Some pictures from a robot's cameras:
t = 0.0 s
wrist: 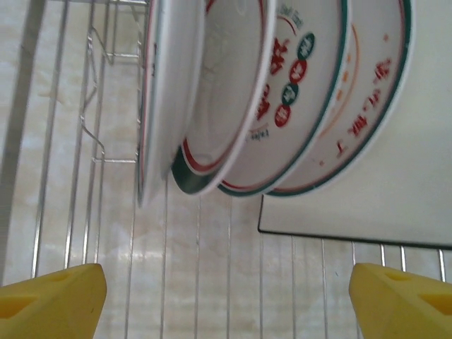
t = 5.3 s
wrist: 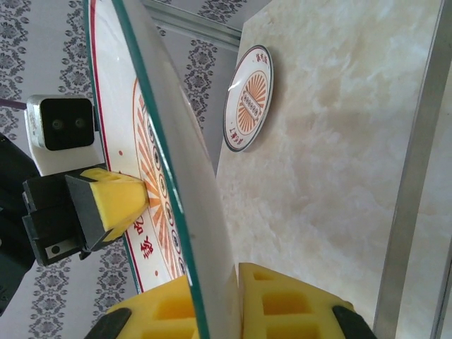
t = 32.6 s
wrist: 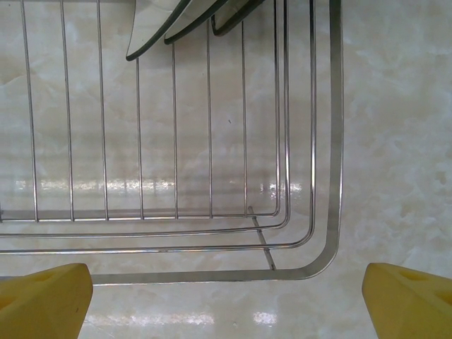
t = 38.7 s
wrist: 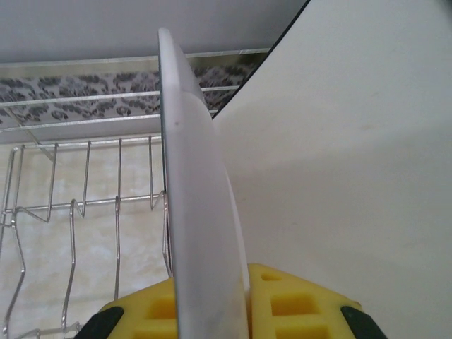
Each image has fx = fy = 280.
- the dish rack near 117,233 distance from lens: 265 millimeters
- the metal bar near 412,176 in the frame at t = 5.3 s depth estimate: 233 millimeters
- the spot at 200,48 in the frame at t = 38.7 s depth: 209 millimeters
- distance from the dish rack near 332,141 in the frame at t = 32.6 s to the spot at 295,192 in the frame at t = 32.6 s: 113 millimeters
